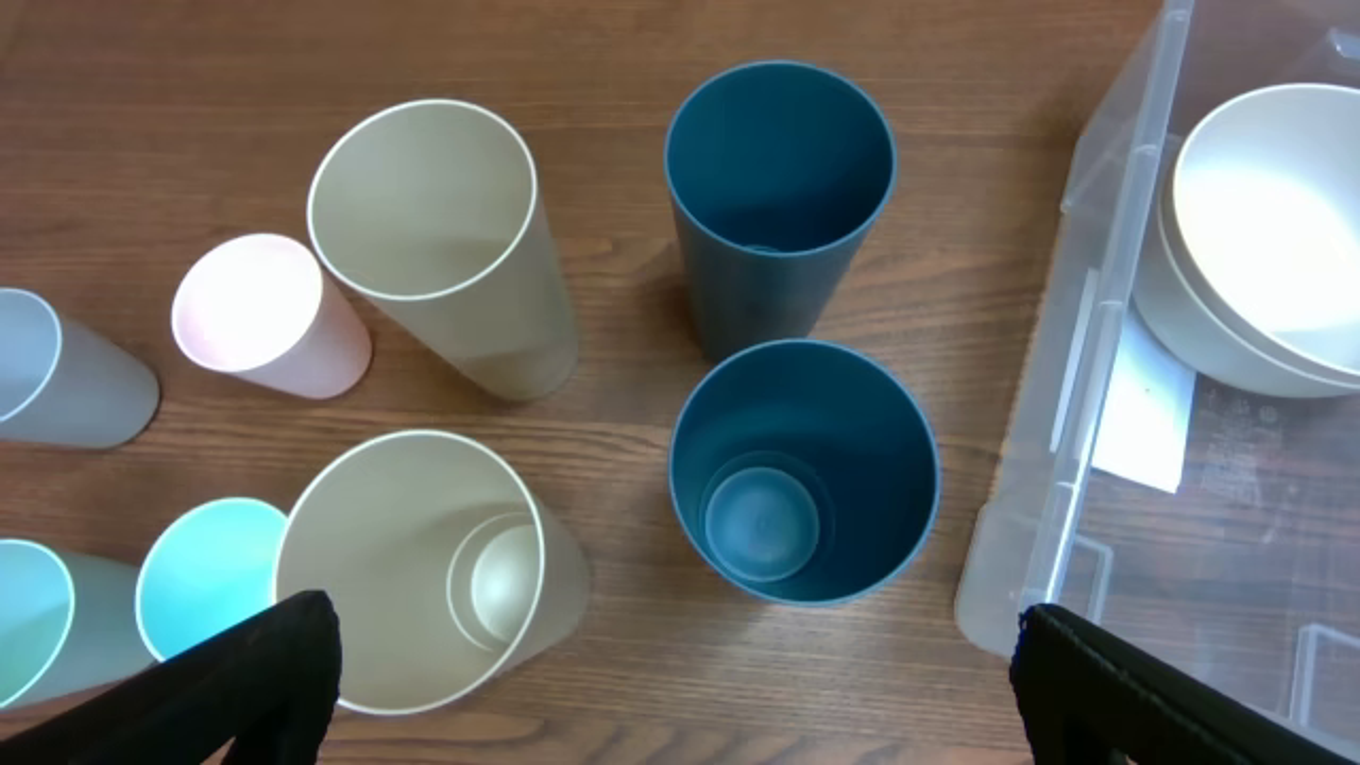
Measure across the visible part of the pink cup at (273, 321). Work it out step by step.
Real size: about 7.5 cm
Edges: (256, 381), (298, 243)
Apparent size = sqrt((298 - 256)^2 + (381 - 243)^2) = 144 px
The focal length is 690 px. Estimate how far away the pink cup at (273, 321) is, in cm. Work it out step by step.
Depth = focal length * real size / apparent size = 690 * 7.5 / 144 = 35.9 cm
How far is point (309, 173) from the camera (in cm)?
47.0
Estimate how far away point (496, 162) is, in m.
0.305
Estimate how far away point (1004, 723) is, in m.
0.352
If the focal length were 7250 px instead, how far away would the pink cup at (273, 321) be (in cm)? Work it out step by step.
Depth = focal length * real size / apparent size = 7250 * 7.5 / 144 = 377.6 cm
